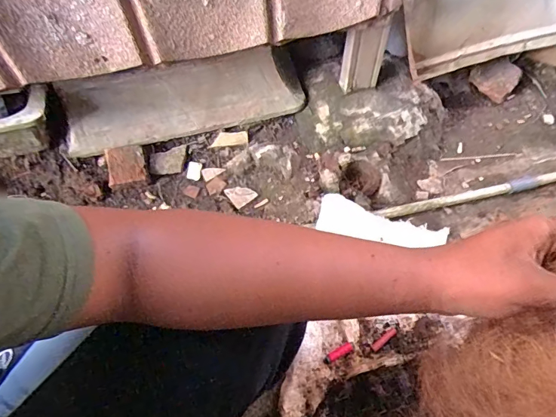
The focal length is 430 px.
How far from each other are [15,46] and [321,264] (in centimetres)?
56.8

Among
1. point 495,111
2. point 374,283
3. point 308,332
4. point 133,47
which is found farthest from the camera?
point 495,111

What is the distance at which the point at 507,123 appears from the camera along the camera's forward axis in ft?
3.358

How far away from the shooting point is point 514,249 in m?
0.284

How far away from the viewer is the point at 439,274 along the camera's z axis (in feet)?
0.998

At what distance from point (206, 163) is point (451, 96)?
64.5 cm

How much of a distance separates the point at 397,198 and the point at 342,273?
0.590m

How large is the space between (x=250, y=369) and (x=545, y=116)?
0.982 meters

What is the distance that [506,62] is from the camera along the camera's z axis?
106.4 cm

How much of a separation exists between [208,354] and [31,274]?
0.691 feet

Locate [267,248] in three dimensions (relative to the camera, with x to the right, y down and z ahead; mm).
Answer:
(-8, 32, 339)

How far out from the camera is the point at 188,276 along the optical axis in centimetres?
33.9

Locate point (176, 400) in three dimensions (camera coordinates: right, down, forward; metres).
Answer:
(-0.105, 0.199, 0.444)

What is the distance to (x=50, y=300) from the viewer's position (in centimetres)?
29.7

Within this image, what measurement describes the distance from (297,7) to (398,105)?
13.54 inches

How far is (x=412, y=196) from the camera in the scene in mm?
915

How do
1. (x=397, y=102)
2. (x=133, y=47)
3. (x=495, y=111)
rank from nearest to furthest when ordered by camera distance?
(x=133, y=47) → (x=397, y=102) → (x=495, y=111)

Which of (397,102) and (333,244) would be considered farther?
(397,102)

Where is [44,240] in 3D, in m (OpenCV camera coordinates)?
(-0.155, 0.021, 0.296)

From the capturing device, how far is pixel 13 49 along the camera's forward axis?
0.635 meters

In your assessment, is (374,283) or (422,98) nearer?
(374,283)

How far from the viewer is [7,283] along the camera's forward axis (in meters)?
0.277

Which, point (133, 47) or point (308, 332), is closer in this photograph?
point (133, 47)
